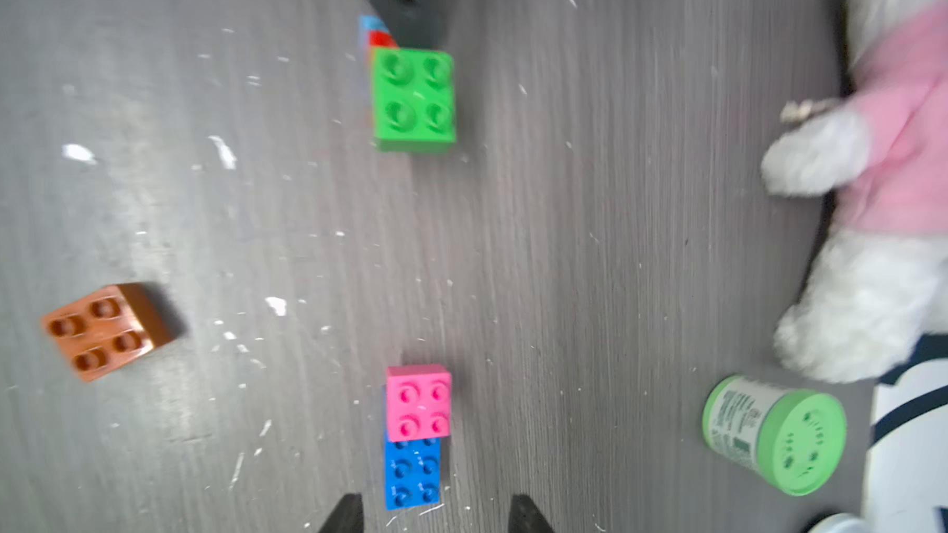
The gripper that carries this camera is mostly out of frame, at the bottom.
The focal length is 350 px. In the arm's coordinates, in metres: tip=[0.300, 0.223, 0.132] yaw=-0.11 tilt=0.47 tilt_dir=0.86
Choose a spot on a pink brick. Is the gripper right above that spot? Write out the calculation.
Pink brick: at (419, 403)
Spot straight below the gripper: (406, 405)
Offset right in the picture ≈ 0.006 m
Offset up in the picture ≈ 0.000 m
Picture right, in the arm's axes = (cos(yaw), sin(yaw)) = (cos(-0.11), sin(-0.11)) = (0.994, -0.110)
Picture up, in the arm's axes = (-sin(yaw), cos(yaw)) = (0.110, 0.994)
Move = offset right × picture right + offset up × picture up = 0.006 × (0.994, -0.110) + 0.000 × (0.110, 0.994) = (0.006, -0.001) m
New position = tip + move = (0.300, 0.223) + (0.006, -0.001) = (0.306, 0.222) m
Distance to move = √(0.006² + (-0.001)²) = 0.006 m
Lined up (within 0.02 m)? 0.006 < 0.02, so yes
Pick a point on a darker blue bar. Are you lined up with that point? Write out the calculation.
Darker blue bar: at (411, 471)
Spot straight below the gripper: (406, 405)
Offset right in the picture ≈ 0.004 m
Offset up in the picture ≈ -0.040 m
Picture right, in the arm's axes = (cos(yaw), sin(yaw)) = (cos(-0.11), sin(-0.11)) = (0.994, -0.110)
Picture up, in the arm's axes = (-sin(yaw), cos(yaw)) = (0.110, 0.994)
Move = offset right × picture right + offset up × picture up = 0.004 × (0.994, -0.110) + (-0.040) × (0.110, 0.994) = (0.000, -0.040) m
New position = tip + move = (0.300, 0.223) + (0.000, -0.040) = (0.300, 0.183) m
Distance to move = √(0.000² + (-0.040)²) = 0.040 m
Lined up (within 0.02 m)? 0.040 ≥ 0.02, so no
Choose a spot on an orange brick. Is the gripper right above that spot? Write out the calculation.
Orange brick: at (104, 330)
Spot straight below the gripper: (406, 405)
Offset right in the picture ≈ -0.131 m
Offset up in the picture ≈ 0.037 m
Picture right, in the arm's axes = (cos(yaw), sin(yaw)) = (cos(-0.11), sin(-0.11)) = (0.994, -0.110)
Picture up, in the arm's axes = (-sin(yaw), cos(yaw)) = (0.110, 0.994)
Move = offset right × picture right + offset up × picture up = -0.131 × (0.994, -0.110) + 0.037 × (0.110, 0.994) = (-0.126, 0.051) m
New position = tip + move = (0.300, 0.223) + (-0.126, 0.051) = (0.174, 0.274) m
Distance to move = √((-0.126)² + 0.051²) = 0.136 m
Lined up (within 0.02 m)? 0.136 ≥ 0.02, so no
